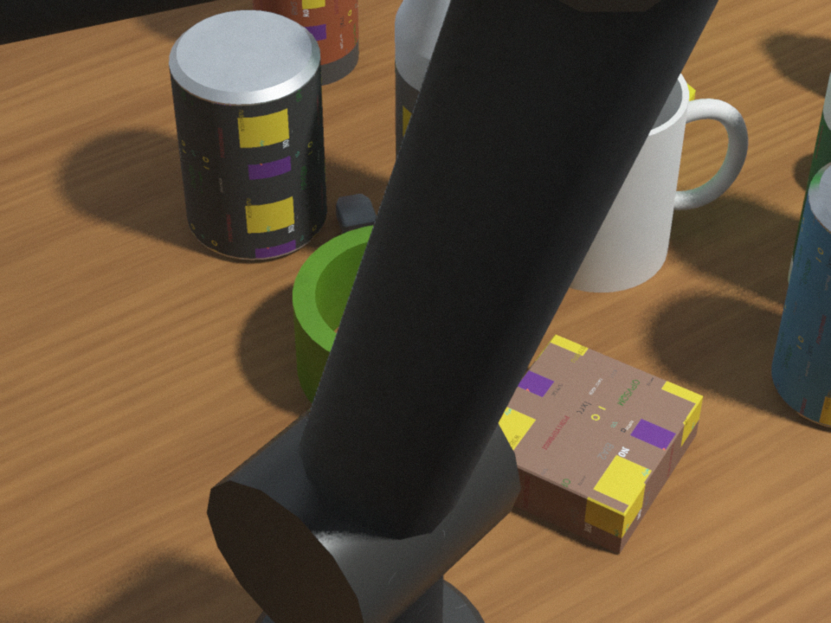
Prompt: what is distance of the box at pixel [595, 440] to the camera
Response: About 80 centimeters from the camera.

Prompt: Is pixel [526, 183] or is pixel [579, 420] the farther one from the camera?
Response: Pixel [579, 420] is further away.

Prompt: Say whether pixel [250, 383] is located less than 200 centimeters from the camera that shot this. (Y/N)
Response: Y.

